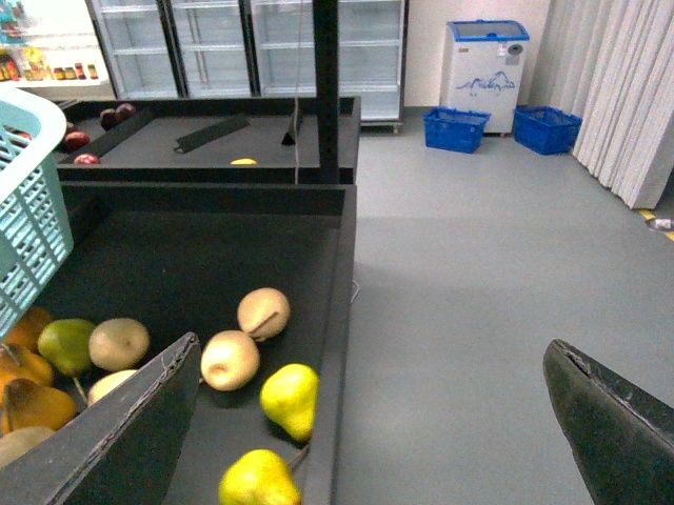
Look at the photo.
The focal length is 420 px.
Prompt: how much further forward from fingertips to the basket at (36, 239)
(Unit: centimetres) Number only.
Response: 26.2

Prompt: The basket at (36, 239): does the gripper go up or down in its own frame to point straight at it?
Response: down

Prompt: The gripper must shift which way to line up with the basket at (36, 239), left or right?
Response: left

